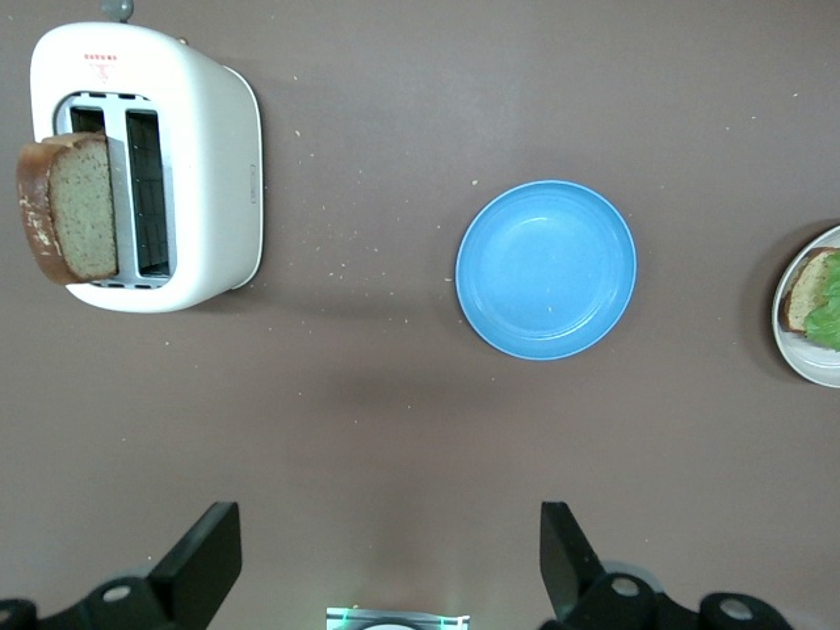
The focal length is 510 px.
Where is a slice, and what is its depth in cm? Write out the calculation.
Location: (66, 197)
Opposite edges: (60, 136), (73, 282)
Span in pixels = √((73 - 60)² + (282 - 136)²) = 147 px
Real span ≈ 10.1 cm
Distance = focal length × real span / span in pixels = 510 × 10.1 / 147 = 35.0 cm
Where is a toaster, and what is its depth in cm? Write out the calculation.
Location: (176, 114)
Opposite edges: (141, 26), (156, 312)
Span in pixels = √((156 - 141)² + (312 - 26)²) = 286 px
Real span ≈ 21.8 cm
Distance = focal length × real span / span in pixels = 510 × 21.8 / 286 = 38.9 cm
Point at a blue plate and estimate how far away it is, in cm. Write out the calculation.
Location: (546, 256)
Opposite edges: (456, 269), (635, 269)
Span in pixels = 635 - 456 = 179 px
Real span ≈ 19.8 cm
Distance = focal length × real span / span in pixels = 510 × 19.8 / 179 = 56.4 cm
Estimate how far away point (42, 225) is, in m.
0.334
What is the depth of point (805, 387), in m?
0.616
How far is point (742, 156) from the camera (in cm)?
54.9
